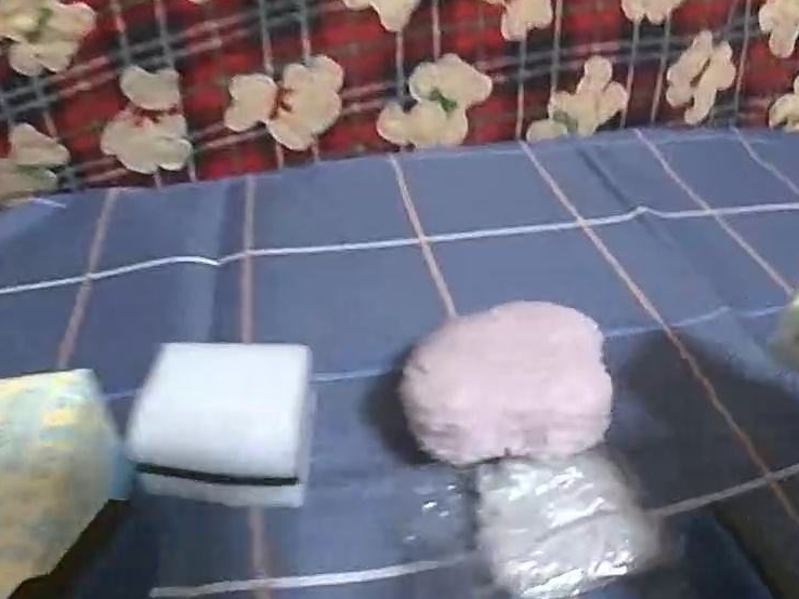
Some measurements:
Do you know how wide the pink fluffy puff is?
a) 12.1 centimeters
b) 6.8 centimeters
b
Looking at this photo, what's the depth of the pink fluffy puff?
a) 10.3 centimeters
b) 5.3 centimeters
c) 20.3 centimeters
d) 39.9 centimeters
c
